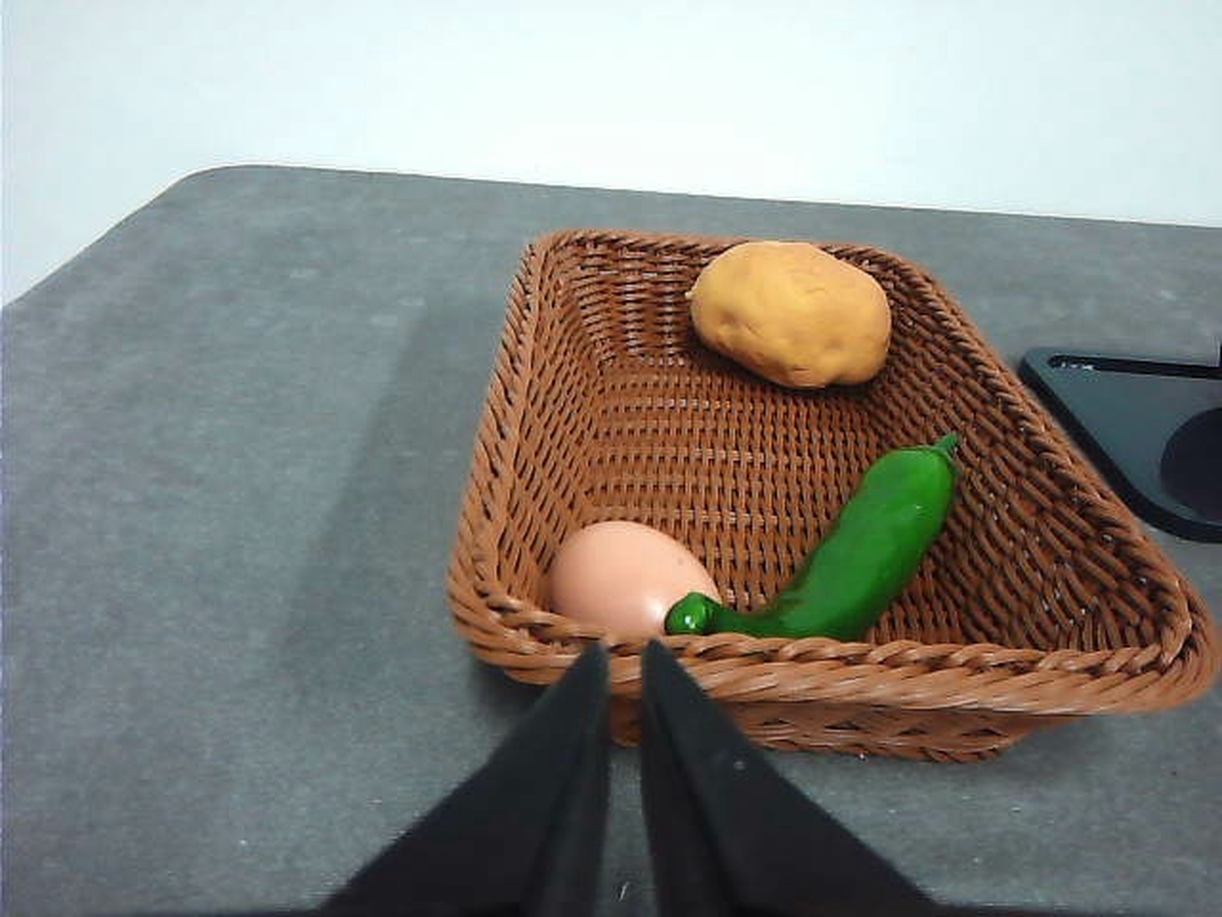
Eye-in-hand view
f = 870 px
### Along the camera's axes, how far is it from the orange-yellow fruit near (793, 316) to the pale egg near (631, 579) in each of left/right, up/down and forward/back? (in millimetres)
left 71, down 96 and back 136

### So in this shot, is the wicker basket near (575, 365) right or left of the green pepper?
left

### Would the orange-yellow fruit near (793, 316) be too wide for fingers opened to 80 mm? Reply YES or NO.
NO

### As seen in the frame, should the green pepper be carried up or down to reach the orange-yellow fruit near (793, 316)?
up

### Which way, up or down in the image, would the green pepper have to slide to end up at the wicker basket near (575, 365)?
up

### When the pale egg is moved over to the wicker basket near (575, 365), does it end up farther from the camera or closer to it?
farther

